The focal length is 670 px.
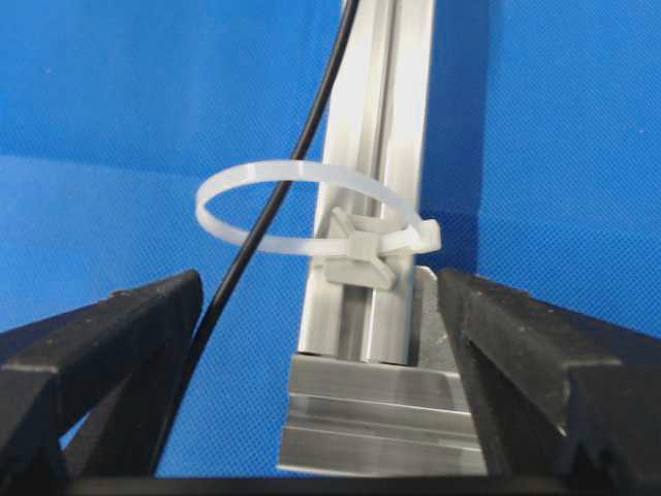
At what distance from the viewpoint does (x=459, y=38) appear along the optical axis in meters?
0.239

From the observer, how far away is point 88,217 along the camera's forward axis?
219mm

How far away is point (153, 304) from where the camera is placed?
0.120 meters

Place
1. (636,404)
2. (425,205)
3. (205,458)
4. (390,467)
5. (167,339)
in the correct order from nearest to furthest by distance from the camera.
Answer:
(636,404)
(167,339)
(390,467)
(205,458)
(425,205)

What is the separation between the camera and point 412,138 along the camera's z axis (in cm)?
19.6

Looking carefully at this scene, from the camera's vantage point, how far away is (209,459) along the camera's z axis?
194 millimetres

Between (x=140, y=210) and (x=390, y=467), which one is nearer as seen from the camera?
(x=390, y=467)

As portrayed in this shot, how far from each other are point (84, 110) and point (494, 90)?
0.142 meters

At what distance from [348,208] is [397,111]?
0.118 ft

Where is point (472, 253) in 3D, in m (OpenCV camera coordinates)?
(0.046, -0.001, 0.212)

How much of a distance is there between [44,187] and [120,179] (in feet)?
0.082

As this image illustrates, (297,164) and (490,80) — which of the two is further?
(490,80)

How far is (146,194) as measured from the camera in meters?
0.222

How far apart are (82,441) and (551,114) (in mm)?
184

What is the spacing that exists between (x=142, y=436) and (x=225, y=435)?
7.7 centimetres

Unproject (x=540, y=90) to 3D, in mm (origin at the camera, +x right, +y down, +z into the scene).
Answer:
(74, -58, 231)

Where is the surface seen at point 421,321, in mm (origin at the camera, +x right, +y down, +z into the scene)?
(26, 17, 181)

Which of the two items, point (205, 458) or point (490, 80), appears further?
point (490, 80)

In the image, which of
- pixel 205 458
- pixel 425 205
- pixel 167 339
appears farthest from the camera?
pixel 425 205

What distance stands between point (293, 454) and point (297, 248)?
52 mm

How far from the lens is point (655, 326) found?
203 mm

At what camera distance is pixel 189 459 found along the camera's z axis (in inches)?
7.64

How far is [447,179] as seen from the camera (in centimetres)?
22.1
